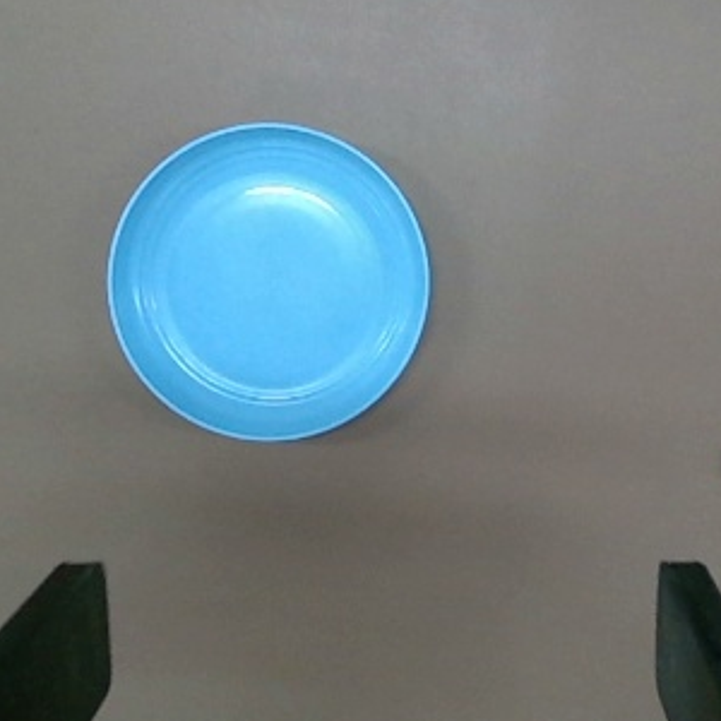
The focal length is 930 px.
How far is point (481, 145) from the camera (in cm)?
60.5
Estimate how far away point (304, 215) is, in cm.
59.6
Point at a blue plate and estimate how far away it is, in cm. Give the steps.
Position in the image: (270, 279)
Opposite edges: (109, 281), (428, 281)
Size in pixels = 428 - 109 = 319 px
Real size: about 19.9 cm
Distance from the camera = focal length * real size / size in pixels = 930 * 19.9 / 319 = 58.0 cm
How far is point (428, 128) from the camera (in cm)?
60.3
